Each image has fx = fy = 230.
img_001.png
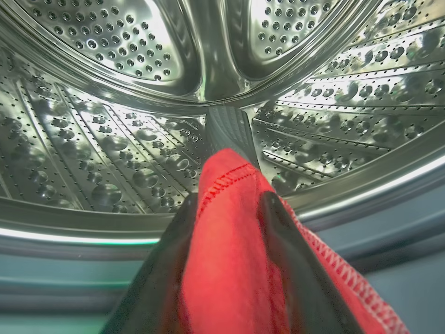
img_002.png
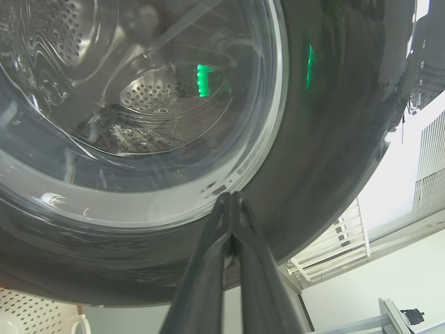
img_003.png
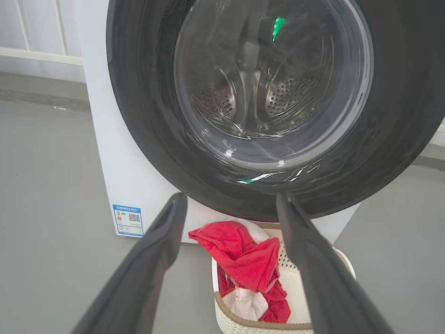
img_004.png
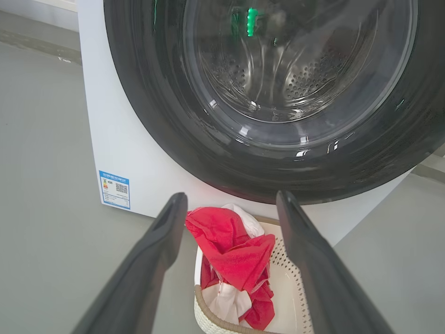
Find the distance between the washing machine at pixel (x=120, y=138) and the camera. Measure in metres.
0.429

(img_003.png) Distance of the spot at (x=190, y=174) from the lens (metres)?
0.436

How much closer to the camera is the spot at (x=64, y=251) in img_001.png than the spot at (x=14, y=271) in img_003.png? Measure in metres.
0.409

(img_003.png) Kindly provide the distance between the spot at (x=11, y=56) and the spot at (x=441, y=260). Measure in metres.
1.921

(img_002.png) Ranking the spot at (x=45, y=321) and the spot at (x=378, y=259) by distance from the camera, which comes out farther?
spot at (x=378, y=259)

